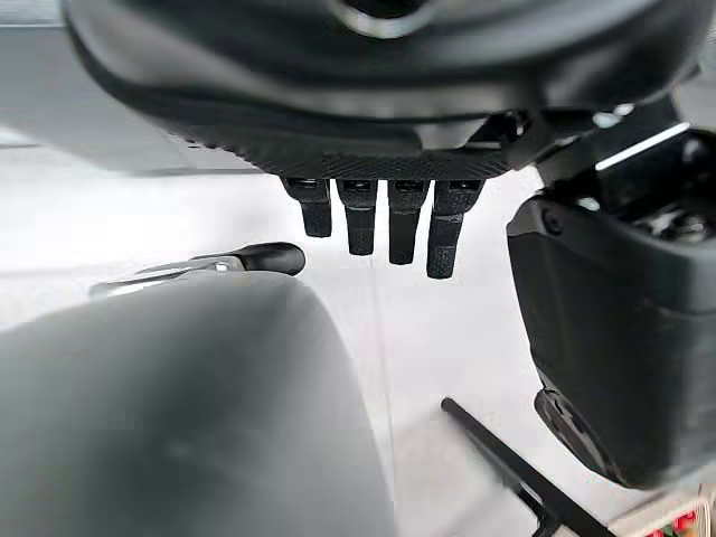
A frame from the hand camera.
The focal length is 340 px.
which one is more distant point <490, 168> or point <216, 418>
Use a full sentence. -> Seen from the camera, of point <490, 168> and point <216, 418> the further one is point <216, 418>.
Pick the nearer of point <114, 387> and point <582, 312>. Use a full sentence. -> In this photo, of point <114, 387> and point <582, 312>, the one closer to the camera is point <582, 312>.
From point <235, 236>, how far is point <612, 308>? Tell me briefly. -> Straight-line distance, point <235, 236> to point <612, 308>: 67.6 centimetres.
Roughly how much farther back than point <553, 181> is point <235, 236>? Use a full sentence. -> Point <235, 236> is more remote from the camera than point <553, 181> by 59.0 centimetres.
Compute the norm of the vector from point <216, 418> to point <114, 387>. Tell me briefly. -> The 3D distance between point <216, 418> and point <114, 387> comes to 4.3 centimetres.
distance camera point <612, 308>
Use a full sentence. -> From the viewpoint of this photo, point <612, 308> is 6.3 centimetres away.
how far point <553, 181> from point <490, 168>
Use a full sentence. -> The real-world distance between point <553, 181> and point <490, 168> is approximately 1.3 centimetres.
